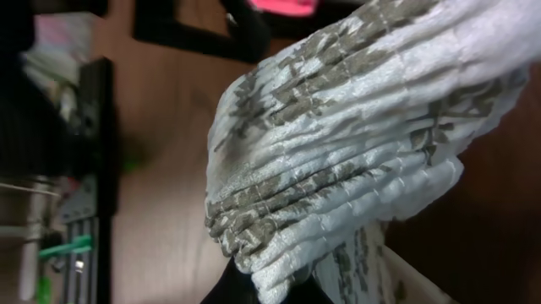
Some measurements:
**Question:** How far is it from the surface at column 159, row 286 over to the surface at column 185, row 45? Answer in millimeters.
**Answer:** 350 millimeters

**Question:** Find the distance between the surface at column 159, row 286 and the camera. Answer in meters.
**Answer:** 0.367 meters

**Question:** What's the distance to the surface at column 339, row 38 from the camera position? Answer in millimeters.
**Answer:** 74 millimeters

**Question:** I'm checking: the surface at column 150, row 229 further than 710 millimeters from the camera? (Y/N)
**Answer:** N

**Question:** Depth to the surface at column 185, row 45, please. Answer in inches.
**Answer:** 5.1 inches

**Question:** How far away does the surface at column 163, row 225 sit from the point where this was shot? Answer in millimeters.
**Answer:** 393 millimeters

